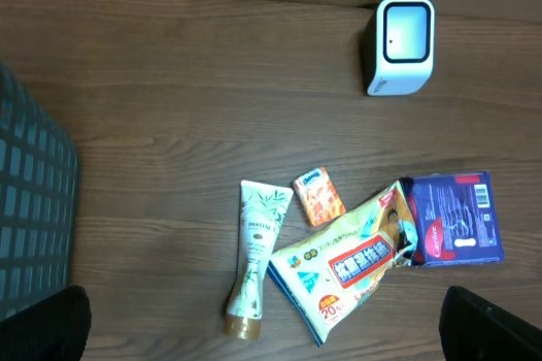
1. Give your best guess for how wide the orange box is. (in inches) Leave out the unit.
2.0
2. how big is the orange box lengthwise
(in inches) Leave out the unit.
2.9
